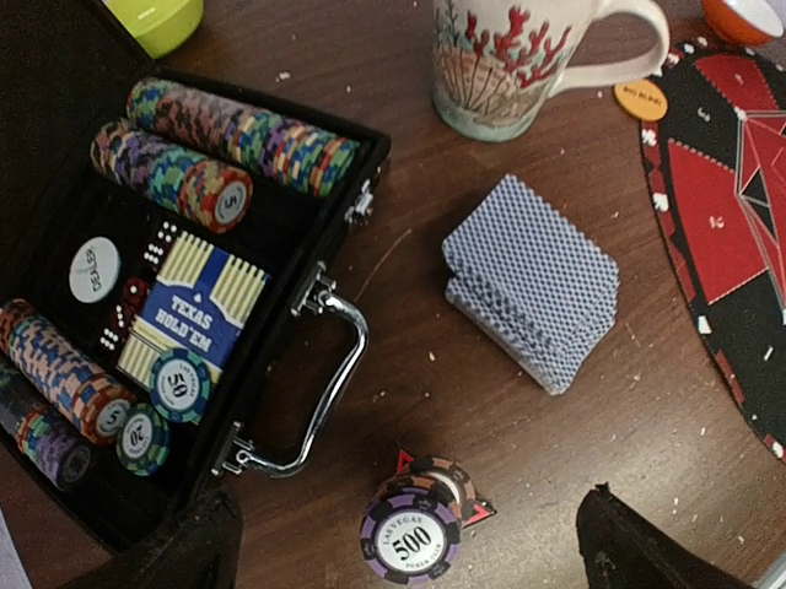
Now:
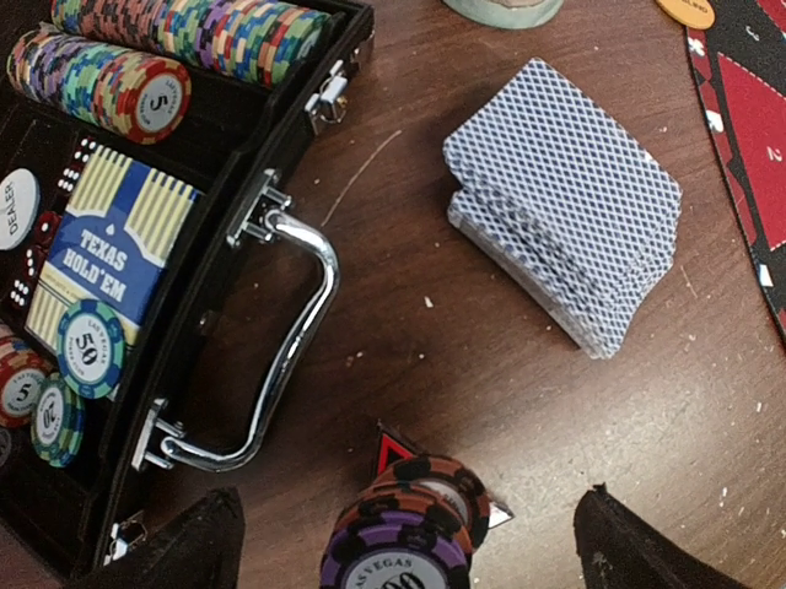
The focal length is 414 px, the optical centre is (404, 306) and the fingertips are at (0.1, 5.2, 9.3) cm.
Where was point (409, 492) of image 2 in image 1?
[420, 476]
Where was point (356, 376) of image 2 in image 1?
[380, 409]
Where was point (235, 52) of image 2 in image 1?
[291, 171]
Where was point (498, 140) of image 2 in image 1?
[480, 239]
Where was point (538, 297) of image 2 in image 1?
[509, 352]
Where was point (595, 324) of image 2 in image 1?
[549, 369]
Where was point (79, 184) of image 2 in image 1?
[167, 260]
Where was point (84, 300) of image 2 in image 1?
[175, 349]
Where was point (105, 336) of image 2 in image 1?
[194, 376]
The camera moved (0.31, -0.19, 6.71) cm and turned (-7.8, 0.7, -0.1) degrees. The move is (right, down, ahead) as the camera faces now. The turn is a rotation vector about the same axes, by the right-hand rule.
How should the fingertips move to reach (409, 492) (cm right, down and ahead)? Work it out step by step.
Match in image 1: (420, 476)
Lens distortion: small
With the camera's turn undone = (420, 476) rotated by (7.8, -0.7, 0.1) degrees = (414, 413)
Disparity in y = 413 − 492 = -79 px
Pixels from centre = 413 − 306 = 107 px
Depth = (focal length × move down − pixels from centre × move ahead) / disparity = (414 × (-0.19) − 107 × 6.71) / (-79) = (-78.66 − 717.97) / (-79) = -796.63 / (-79) = 10.1 cm
Right of the camera ≈ 0.1 cm
Down from the camera ≈ 4.9 cm
Offset = (right, down, depth) − fingertips = (0.1, 4.9, 10.1) − (0.1, 5.2, 9.3) = (0.0, -0.3, 0.8) cm
Between the fingers? maybe
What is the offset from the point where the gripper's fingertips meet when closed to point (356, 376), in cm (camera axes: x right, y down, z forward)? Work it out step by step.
Match in image 1: (380, 409)
Lens distortion: small
With the camera's turn undone = (380, 409) rotated by (7.8, -0.7, 0.1) degrees = (375, 351)
Disparity in y = 351 − 376 = -25 px
Pixels from centre = 351 − 306 = 45 px
Depth = (focal length × move down − pixels from centre × move ahead) / disparity = (414 × (-0.19) − 45 × 6.71) / (-25) = (-78.66 − 301.95) / (-25) = -380.61 / (-25) = 15.2 cm
Right of the camera = (x − centre x) × depth / focal length = (356 − 404) × 15.2 / 414 = -1.8 cm
Down from the camera = (y − centre y) × depth / focal length = (376 − 306) × 15.2 / 414 = 2.6 cm
Offset = (right, down, depth) − fingertips = (-1.8, 2.6, 15.2) − (0.1, 5.2, 9.3) = (-1.9, -2.6, 5.9) cm
Between the fingers? no
